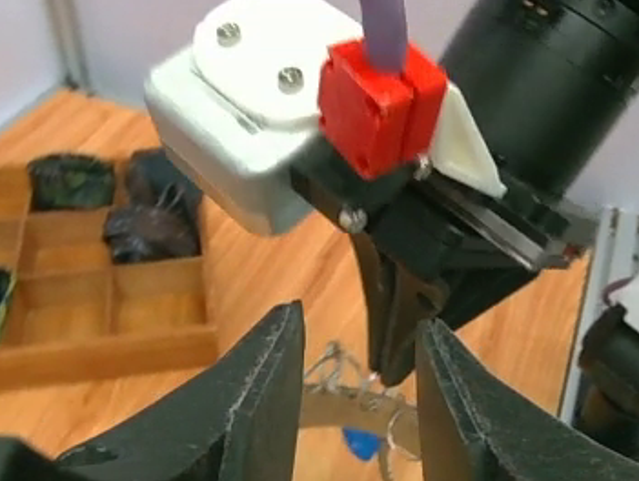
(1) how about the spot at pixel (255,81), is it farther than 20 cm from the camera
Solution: no
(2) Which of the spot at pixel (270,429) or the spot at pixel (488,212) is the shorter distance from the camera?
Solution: That would be the spot at pixel (270,429).
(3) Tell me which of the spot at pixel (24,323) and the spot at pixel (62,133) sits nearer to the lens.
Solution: The spot at pixel (24,323), it seems.
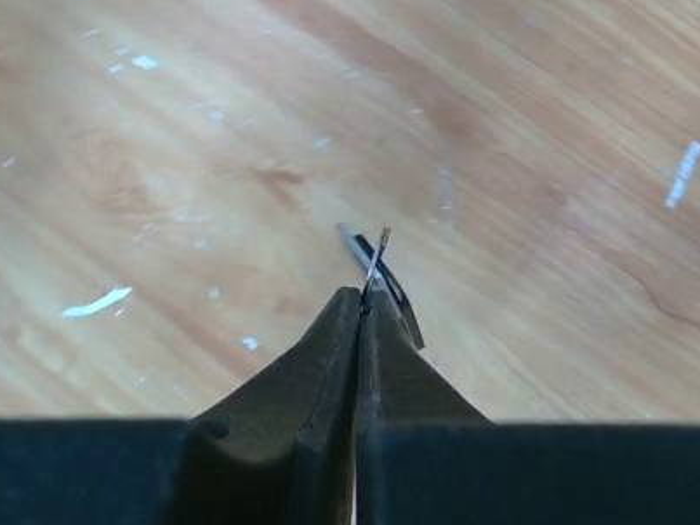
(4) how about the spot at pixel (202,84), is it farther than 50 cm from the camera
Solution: no
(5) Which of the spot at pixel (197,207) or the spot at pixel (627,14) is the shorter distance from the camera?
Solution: That would be the spot at pixel (627,14).
